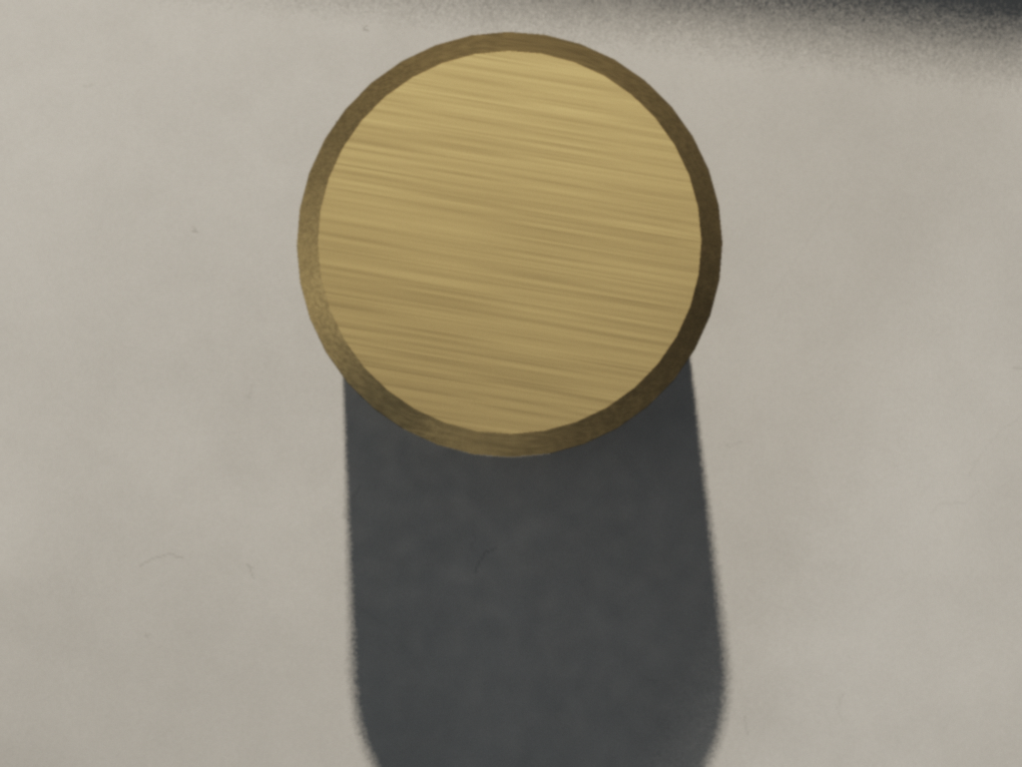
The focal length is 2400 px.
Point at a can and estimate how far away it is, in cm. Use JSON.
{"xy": [509, 245], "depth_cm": 41.4}
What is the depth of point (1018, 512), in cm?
52.2
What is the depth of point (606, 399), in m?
0.413
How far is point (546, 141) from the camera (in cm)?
41.4
